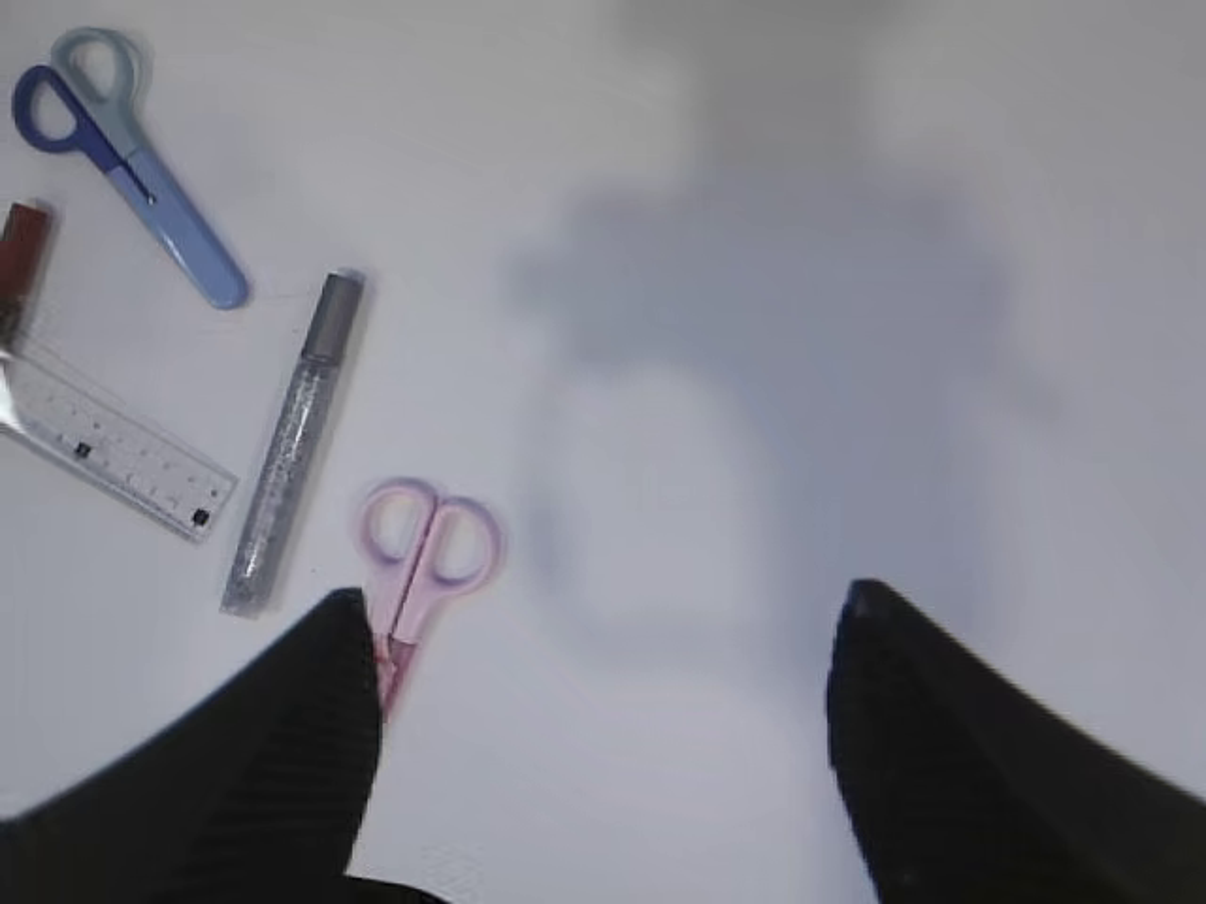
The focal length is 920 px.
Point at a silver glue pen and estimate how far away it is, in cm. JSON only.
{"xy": [311, 387], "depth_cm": 33.5}
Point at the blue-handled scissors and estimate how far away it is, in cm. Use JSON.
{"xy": [106, 132], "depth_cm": 34.9}
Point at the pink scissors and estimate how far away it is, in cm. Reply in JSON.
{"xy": [407, 584], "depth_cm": 33.5}
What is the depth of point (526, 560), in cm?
33.4
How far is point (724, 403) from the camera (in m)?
0.326
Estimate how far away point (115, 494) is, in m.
0.352
